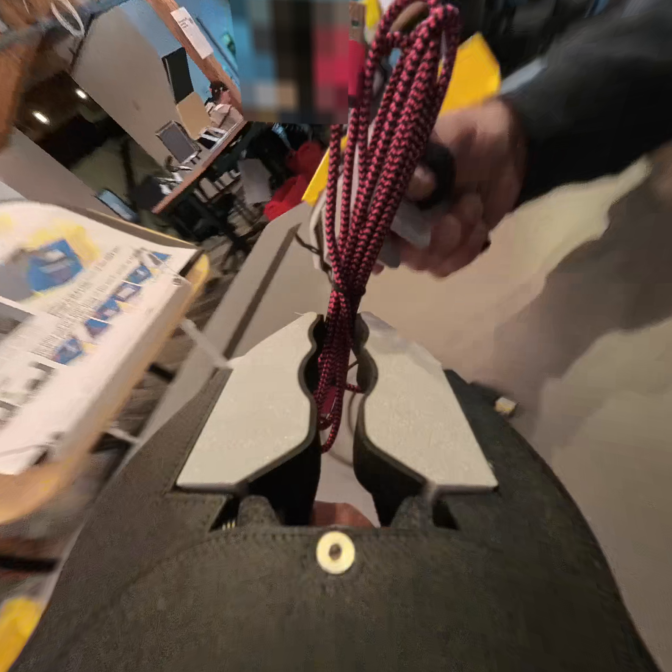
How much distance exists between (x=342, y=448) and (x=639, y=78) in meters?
0.36

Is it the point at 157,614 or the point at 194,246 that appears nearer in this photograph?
the point at 157,614

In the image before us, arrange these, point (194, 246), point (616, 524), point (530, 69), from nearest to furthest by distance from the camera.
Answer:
point (616, 524) < point (194, 246) < point (530, 69)

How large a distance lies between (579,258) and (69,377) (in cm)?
49.5

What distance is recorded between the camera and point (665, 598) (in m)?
0.15

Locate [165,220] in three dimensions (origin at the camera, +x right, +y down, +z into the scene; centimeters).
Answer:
(-151.2, -101.8, 274.2)

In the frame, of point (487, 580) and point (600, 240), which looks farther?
point (600, 240)

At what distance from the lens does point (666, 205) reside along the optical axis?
0.26 m

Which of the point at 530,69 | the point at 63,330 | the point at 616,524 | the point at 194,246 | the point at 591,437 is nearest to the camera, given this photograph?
the point at 616,524

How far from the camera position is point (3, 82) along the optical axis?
441.8 centimetres

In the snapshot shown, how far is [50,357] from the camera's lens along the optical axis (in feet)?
1.01

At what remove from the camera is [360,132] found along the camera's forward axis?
9.6 cm

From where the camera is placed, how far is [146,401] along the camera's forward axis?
252.3 cm

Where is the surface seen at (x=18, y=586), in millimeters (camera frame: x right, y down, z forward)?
(-1984, 1571, 1893)

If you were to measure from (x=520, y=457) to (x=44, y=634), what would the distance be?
0.09 metres

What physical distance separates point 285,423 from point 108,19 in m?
8.07

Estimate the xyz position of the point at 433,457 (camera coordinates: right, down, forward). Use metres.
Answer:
(0.022, 0.027, 0.067)

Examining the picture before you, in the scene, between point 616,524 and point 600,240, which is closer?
point 616,524

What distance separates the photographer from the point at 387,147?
9.6 centimetres

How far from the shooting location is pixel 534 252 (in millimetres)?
310

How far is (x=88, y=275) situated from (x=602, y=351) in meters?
0.52

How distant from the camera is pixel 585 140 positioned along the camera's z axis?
0.696 feet

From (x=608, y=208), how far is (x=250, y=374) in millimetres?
367
